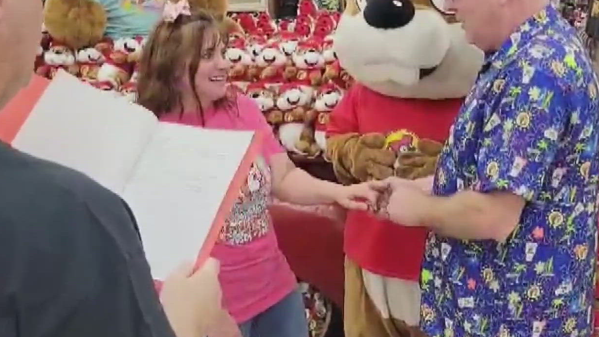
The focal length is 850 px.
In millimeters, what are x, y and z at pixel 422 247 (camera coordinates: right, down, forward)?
(319, 203, 2197)

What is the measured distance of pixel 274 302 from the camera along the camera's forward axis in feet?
6.57

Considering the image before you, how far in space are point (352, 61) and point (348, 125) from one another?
0.78 feet

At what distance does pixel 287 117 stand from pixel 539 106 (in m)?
1.35

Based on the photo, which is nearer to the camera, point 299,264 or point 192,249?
point 192,249

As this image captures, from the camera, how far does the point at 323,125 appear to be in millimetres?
2774

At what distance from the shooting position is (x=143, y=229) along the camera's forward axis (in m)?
1.05

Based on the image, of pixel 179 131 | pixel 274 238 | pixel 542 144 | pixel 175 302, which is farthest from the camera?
pixel 274 238

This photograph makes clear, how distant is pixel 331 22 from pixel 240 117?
1.22 meters

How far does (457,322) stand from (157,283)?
0.95 metres

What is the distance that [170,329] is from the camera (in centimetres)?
77

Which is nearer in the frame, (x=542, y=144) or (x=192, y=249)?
(x=192, y=249)

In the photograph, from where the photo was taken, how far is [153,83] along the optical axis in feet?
6.38

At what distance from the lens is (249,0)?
286 inches

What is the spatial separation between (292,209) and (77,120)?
180 centimetres

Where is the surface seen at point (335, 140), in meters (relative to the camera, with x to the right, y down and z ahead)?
(0.10, -0.08, 2.35)

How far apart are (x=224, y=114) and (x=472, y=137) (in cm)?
59

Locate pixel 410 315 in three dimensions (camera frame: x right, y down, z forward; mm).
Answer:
(298, 396, 2298)

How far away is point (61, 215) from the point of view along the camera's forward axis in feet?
2.22

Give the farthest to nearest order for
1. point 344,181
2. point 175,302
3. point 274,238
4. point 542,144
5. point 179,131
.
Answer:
point 344,181 > point 274,238 > point 542,144 > point 179,131 > point 175,302

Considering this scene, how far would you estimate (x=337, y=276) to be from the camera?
9.29ft

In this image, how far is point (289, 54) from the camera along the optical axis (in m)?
2.85

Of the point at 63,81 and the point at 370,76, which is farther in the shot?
the point at 370,76
